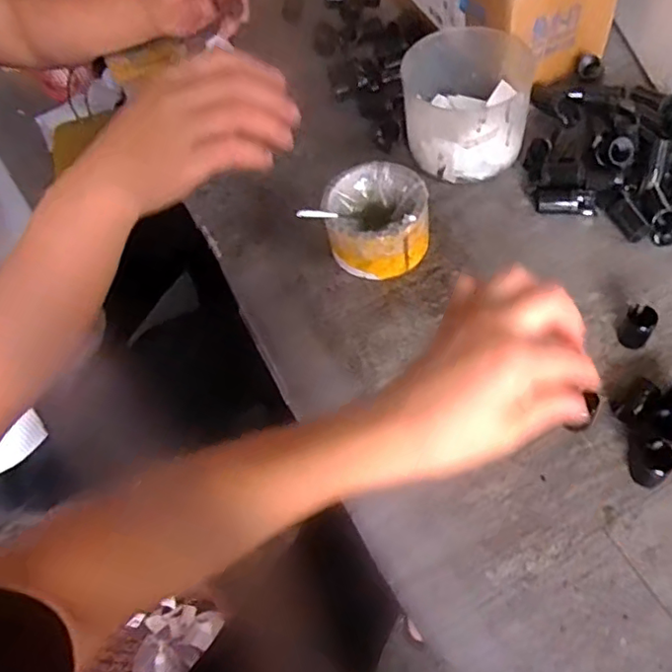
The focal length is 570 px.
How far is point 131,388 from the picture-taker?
29.62 inches

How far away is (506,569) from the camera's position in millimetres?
341

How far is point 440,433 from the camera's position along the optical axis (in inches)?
11.19

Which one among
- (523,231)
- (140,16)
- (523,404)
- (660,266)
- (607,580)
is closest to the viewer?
(523,404)

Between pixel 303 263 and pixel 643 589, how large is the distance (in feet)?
1.21

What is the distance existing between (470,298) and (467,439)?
83 millimetres

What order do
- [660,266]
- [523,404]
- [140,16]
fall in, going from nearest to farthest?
[523,404] → [660,266] → [140,16]

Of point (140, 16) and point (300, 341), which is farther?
point (140, 16)

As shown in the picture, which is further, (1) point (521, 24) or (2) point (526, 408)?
(1) point (521, 24)

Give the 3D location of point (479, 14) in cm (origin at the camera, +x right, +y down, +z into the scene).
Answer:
(13.8, -30.1, 55.8)

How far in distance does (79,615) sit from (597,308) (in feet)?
1.34

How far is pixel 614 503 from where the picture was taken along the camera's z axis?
0.35m

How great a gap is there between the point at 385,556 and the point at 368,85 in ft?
1.58

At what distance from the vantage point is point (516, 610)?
1.072 ft

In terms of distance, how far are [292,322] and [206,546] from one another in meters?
0.21

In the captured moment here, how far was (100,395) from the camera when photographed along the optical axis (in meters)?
0.73

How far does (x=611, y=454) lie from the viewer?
36.9 cm

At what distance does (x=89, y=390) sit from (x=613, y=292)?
23.47 inches

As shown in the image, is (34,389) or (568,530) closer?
(568,530)

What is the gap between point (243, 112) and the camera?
40.4 cm

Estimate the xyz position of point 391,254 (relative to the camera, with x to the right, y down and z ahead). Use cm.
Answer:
(4.7, -6.5, 46.8)

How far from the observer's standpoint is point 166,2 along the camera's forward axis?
630 mm

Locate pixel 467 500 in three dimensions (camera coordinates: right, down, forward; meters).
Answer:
(0.090, 0.113, 0.371)
